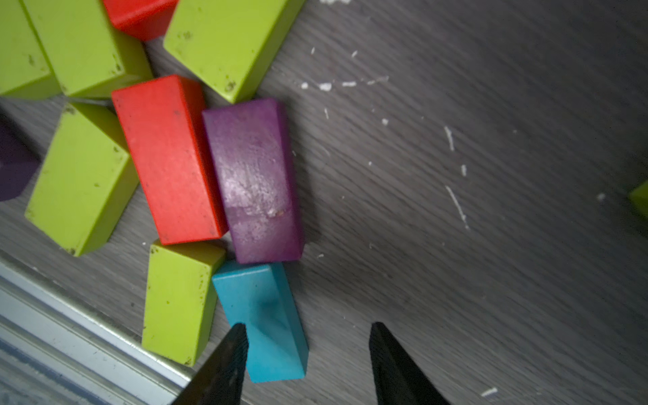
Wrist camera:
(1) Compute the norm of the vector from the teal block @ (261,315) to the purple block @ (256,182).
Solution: 5.8 cm
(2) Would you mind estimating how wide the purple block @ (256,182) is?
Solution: 2.9 cm
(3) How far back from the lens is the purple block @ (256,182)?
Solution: 8.7 cm
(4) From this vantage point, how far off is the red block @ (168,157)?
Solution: 8.8 cm
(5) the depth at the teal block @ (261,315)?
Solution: 10.4 cm
